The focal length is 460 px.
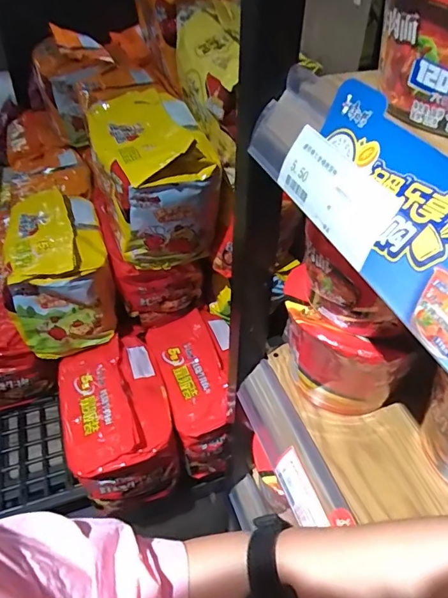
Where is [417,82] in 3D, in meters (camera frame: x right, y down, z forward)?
(0.098, -0.110, 0.232)

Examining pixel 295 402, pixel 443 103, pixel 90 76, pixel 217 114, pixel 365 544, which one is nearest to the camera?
pixel 443 103

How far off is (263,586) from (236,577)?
0.019 m

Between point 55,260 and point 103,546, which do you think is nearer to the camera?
point 103,546

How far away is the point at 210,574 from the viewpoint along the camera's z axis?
300 millimetres

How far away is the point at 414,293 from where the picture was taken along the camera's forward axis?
190 millimetres

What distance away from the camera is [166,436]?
1.864 ft

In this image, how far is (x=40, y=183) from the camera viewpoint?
0.799m

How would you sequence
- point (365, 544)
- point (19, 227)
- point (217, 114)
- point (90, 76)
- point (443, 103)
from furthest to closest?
point (90, 76) > point (19, 227) > point (217, 114) > point (365, 544) > point (443, 103)

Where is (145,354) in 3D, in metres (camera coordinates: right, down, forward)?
(-0.114, 0.081, 0.670)

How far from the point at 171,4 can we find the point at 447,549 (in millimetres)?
649

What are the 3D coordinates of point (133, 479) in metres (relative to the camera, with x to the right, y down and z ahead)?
(-0.116, 0.232, 0.592)

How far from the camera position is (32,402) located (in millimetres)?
750

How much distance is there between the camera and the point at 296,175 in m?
0.267

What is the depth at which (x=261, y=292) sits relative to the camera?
16.71 inches

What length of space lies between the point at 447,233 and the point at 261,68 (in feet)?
0.667

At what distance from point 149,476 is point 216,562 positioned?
1.033ft

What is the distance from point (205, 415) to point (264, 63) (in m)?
0.423

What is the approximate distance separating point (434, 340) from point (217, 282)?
0.592 m

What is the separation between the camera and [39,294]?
596 mm

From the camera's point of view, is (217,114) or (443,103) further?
(217,114)

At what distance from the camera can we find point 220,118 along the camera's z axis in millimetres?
516

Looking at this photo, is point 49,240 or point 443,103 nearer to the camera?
point 443,103
